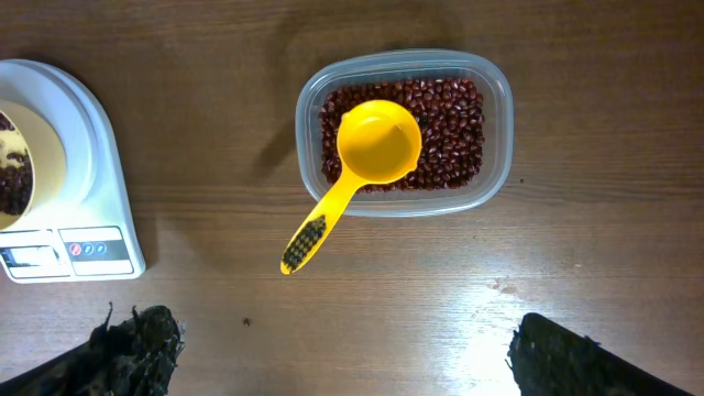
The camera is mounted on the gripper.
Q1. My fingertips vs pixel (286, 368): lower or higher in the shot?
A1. In the shot, the fingertips appear higher than pixel (286, 368).

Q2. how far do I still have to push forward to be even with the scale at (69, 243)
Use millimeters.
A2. I'd say 238 millimeters.

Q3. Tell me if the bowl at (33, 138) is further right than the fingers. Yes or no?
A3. no

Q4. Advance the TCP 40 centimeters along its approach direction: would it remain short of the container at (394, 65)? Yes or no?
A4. no

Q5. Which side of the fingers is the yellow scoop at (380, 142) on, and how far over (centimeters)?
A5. 2.3 centimeters to the right, more or less.

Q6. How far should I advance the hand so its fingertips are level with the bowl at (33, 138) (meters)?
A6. Around 0.213 meters forward.

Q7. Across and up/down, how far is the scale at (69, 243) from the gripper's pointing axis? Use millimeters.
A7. Shift 290 millimeters to the left and 124 millimeters down.

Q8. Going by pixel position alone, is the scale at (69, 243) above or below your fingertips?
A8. The scale at (69, 243) appears above the fingertips in the photo.

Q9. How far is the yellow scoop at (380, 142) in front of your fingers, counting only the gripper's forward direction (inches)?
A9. The yellow scoop at (380, 142): 7.8 inches.

